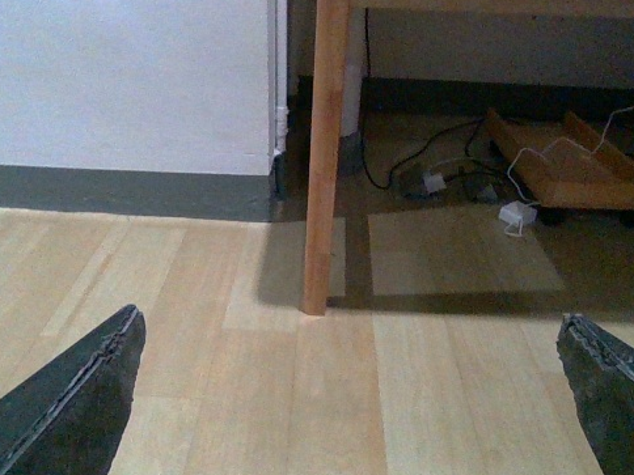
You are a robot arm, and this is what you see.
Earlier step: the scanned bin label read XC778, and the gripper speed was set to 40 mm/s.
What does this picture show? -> It shows a light wooden floor with a wooden table leg standing on it, and cables and a wooden object in the shadow behind.
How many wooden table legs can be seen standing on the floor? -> There is one wooden table leg in view.
From where this photo was taken, how far away is point (499, 317), in cm? -> Roughly 90cm from the viewpoint.
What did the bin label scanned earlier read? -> The bin label read XC778.
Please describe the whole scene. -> A low view looks across a pale wooden floor toward a white wall with a dark grey strip along its base. A wooden leg stands near the middle, holding up a wooden edge at the top, and the area behind it is in shadow with black and white cables and a low wooden object on the right. Dark, textured gripper fingers reach in from the lower left and lower right.
The floor at (280, 423) to point (349, 325), how far, in cm? -> My estimate is 22cm.
i need the depth for the floor at (280, 423)
(in cm) -> Roughly 70cm.
Point (42, 230) and point (219, 470): distance, in cm? -> Around 66cm.
